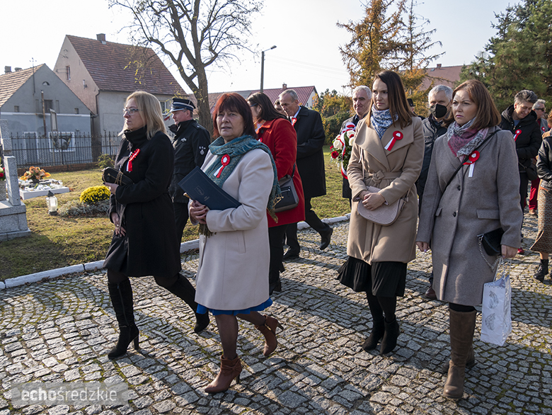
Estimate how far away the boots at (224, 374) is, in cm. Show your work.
Endpoints: (236, 356), (218, 392)
Actual size ~ 22.4 cm
Size in the image = sqrt((236 - 218)**2 + (392 - 356)**2) = 40 px
Focal length ~ 480 px
Distance = focal length * actual size / size in the image = 480 * 22.4 / 40 = 268.8 cm
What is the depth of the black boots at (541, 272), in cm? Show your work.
Endpoints: (547, 259), (538, 280)
Actual size ~ 21.5 cm
Size in the image = sqrt((547 - 538)**2 + (280 - 259)**2) = 23 px
Distance = focal length * actual size / size in the image = 480 * 21.5 / 23 = 448.7 cm
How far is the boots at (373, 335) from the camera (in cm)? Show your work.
Endpoints: (382, 318), (368, 350)
Actual size ~ 23.2 cm
Size in the image = sqrt((382 - 368)**2 + (350 - 318)**2) = 35 px
Distance = focal length * actual size / size in the image = 480 * 23.2 / 35 = 318.2 cm
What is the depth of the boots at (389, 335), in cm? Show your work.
Endpoints: (395, 318), (389, 352)
Actual size ~ 22.6 cm
Size in the image = sqrt((395 - 389)**2 + (352 - 318)**2) = 35 px
Distance = focal length * actual size / size in the image = 480 * 22.6 / 35 = 309.9 cm
